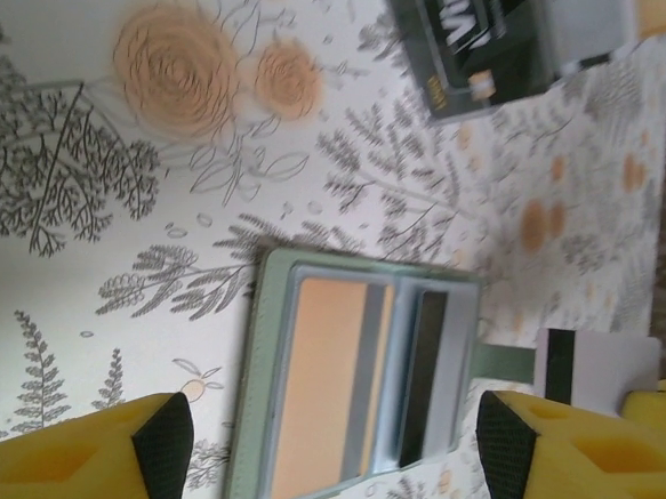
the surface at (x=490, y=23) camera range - 18.2 cm
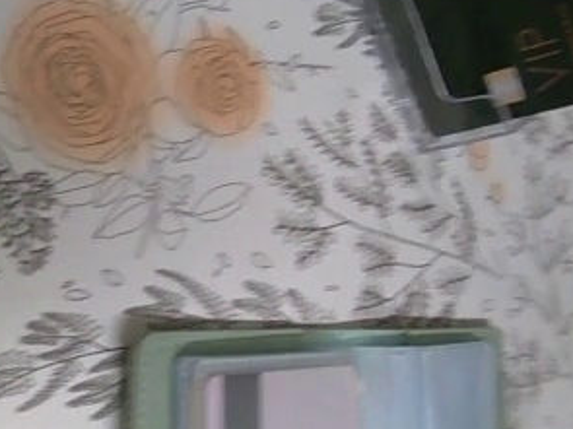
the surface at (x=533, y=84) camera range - 23.9 cm
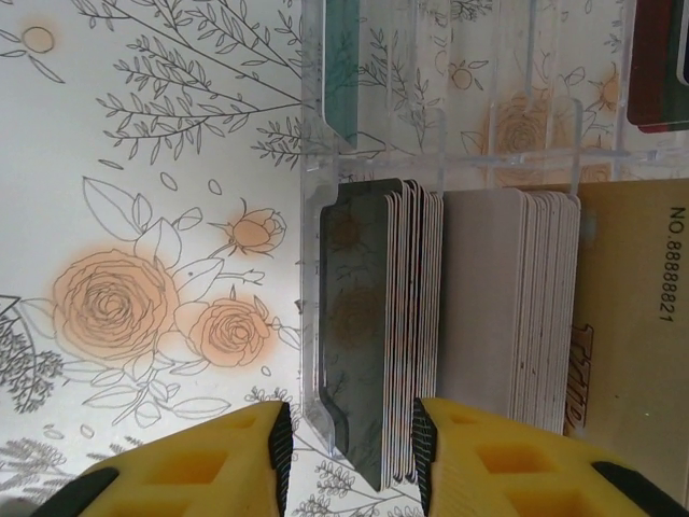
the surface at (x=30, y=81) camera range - 13.3 cm
